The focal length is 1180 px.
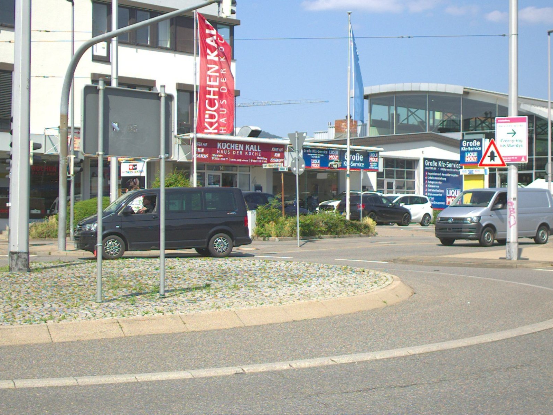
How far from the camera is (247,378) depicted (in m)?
9.95

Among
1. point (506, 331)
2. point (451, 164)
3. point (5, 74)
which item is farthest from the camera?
point (451, 164)

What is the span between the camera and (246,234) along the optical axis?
108 ft

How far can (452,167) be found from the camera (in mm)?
70414

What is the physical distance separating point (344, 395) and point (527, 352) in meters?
3.20

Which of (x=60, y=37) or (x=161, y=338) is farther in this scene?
(x=60, y=37)

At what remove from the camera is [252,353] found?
436 inches

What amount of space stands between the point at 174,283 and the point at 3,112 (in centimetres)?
3255

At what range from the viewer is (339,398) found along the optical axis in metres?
9.03

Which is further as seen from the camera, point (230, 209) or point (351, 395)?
point (230, 209)

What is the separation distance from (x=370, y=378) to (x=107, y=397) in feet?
7.48

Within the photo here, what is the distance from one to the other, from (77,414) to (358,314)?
6.75 metres

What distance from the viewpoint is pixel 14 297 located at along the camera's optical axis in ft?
52.3

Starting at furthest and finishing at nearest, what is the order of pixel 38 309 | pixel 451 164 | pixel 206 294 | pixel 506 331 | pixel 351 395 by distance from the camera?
pixel 451 164 → pixel 206 294 → pixel 38 309 → pixel 506 331 → pixel 351 395

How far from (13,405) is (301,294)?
7.24m

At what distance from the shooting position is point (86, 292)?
16.5 metres

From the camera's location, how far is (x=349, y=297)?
49.7 feet

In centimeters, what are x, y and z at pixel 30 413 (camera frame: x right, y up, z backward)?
(-172, -143, -826)

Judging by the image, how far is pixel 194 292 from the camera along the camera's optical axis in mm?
16052

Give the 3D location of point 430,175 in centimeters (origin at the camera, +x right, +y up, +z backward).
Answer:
(898, 187, -6916)

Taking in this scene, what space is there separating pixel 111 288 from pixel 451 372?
7.93 metres

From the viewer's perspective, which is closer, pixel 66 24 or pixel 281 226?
pixel 281 226

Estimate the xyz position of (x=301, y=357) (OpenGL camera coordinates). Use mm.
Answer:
(233, -1366, -10865)
